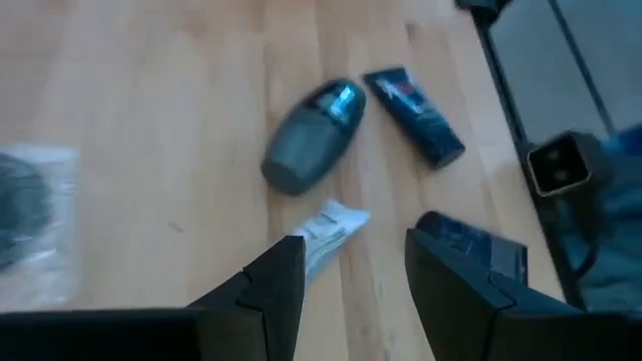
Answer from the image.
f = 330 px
the small white tube located at (330, 231) lateral offset ... 0.6 centimetres to the left
fingertips to the small white tube located at (330, 231) along approach axis ... 8.4 centimetres
